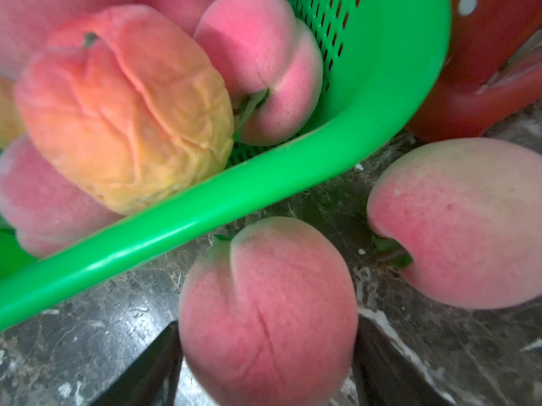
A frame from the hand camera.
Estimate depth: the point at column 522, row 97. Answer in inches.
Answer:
4.6 inches.
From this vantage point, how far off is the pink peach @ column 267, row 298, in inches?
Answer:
2.7 inches.
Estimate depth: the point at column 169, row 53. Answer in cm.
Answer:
7.3 centimeters.
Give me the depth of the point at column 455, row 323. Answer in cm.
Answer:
13.7 centimeters.
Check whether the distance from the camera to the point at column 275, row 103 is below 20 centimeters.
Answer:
Yes.
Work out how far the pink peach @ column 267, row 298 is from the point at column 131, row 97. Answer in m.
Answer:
0.068 meters.
